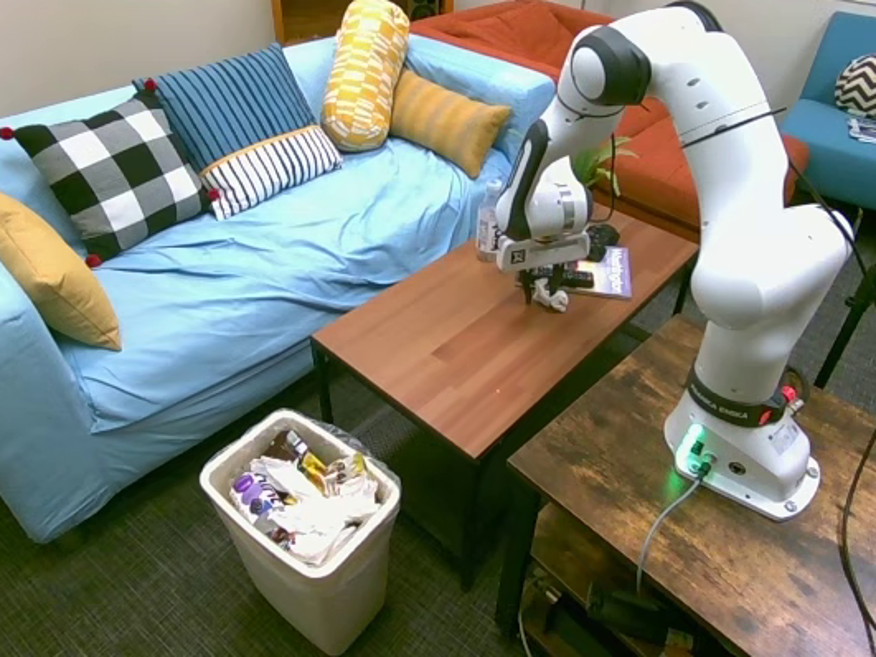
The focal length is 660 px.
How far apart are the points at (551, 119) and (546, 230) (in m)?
0.212
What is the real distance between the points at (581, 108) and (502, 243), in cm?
39.8
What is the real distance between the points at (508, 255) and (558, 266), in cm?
12.7
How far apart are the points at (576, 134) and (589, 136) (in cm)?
2.1
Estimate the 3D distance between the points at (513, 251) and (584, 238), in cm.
15.3
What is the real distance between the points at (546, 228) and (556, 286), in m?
0.280
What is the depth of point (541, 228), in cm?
118.0
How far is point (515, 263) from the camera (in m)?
1.363
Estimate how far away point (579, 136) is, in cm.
103.8
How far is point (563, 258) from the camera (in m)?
1.387
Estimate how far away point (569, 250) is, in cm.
138.0
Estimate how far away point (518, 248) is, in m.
1.346
